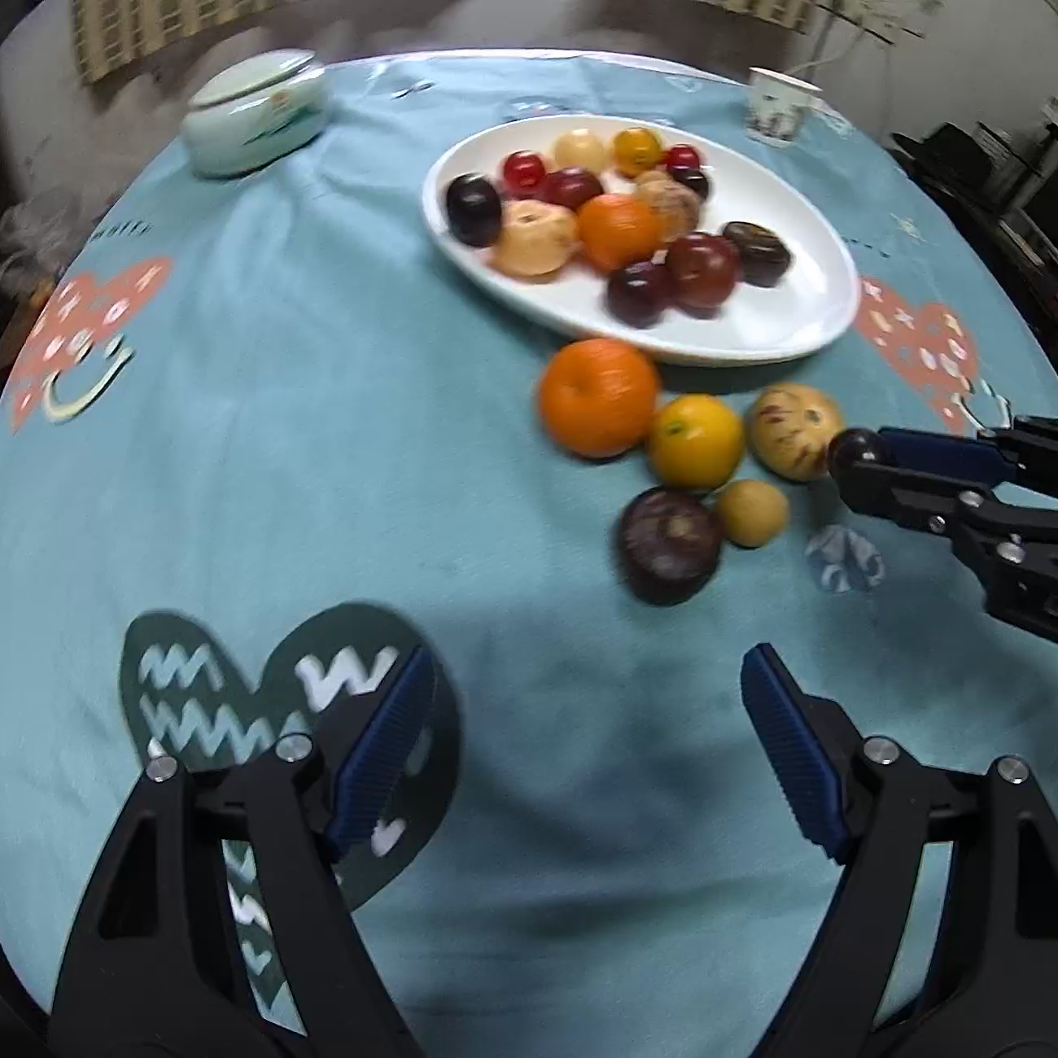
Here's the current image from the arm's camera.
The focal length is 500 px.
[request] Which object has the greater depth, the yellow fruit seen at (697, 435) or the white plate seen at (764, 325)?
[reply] The white plate.
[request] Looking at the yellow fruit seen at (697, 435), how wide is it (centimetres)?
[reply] Roughly 3.7 centimetres.
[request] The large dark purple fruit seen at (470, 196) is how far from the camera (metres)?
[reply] Roughly 0.175 metres.
